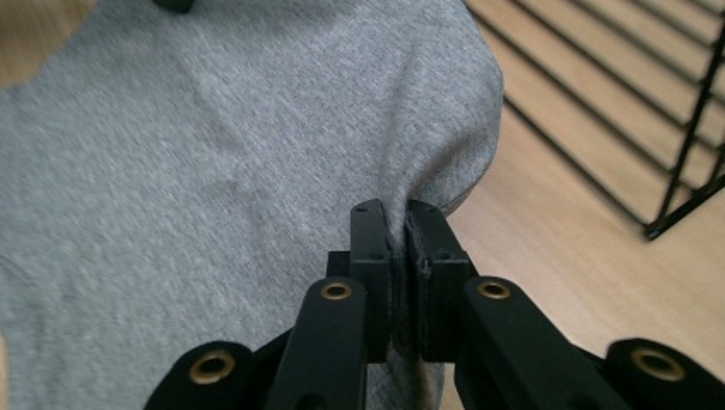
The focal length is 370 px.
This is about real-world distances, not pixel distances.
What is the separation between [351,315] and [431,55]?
0.100 metres

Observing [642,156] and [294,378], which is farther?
[642,156]

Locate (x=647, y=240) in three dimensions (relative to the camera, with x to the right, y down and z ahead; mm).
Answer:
(124, 15, 160)

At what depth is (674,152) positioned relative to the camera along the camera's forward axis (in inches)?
7.13

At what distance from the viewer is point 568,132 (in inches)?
7.39

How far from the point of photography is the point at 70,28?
0.767 ft

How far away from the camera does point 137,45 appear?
18.6 cm

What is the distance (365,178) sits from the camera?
14.0 centimetres

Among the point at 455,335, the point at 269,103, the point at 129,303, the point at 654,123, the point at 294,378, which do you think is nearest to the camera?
the point at 294,378

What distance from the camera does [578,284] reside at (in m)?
0.152

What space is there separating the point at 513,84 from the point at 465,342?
0.174 metres

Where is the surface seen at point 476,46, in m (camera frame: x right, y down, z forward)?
(0.039, -0.054, 0.127)

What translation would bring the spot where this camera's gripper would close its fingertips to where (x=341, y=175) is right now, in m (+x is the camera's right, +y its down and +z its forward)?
(-0.017, -0.018, 0.034)

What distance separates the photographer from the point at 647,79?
20.3 centimetres

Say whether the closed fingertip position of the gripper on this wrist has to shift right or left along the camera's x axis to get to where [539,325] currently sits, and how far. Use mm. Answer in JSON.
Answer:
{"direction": "right", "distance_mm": 19}

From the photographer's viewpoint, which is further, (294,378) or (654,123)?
(654,123)

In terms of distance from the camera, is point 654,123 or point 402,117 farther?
point 654,123

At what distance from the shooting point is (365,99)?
0.493 feet

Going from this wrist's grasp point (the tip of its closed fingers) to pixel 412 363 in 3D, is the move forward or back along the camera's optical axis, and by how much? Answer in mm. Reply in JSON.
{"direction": "back", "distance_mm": 25}

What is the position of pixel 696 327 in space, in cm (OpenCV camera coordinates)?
(13.0, 4.8, 14.3)

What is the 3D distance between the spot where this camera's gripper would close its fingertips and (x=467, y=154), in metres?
0.033

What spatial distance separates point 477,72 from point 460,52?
0.038 ft

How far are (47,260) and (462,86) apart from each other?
17.5cm

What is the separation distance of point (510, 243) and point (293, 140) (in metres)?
0.104

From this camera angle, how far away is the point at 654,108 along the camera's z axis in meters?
0.194

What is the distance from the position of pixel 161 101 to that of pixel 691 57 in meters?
0.287

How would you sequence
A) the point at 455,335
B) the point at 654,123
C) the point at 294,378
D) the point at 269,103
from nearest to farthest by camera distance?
1. the point at 294,378
2. the point at 455,335
3. the point at 269,103
4. the point at 654,123
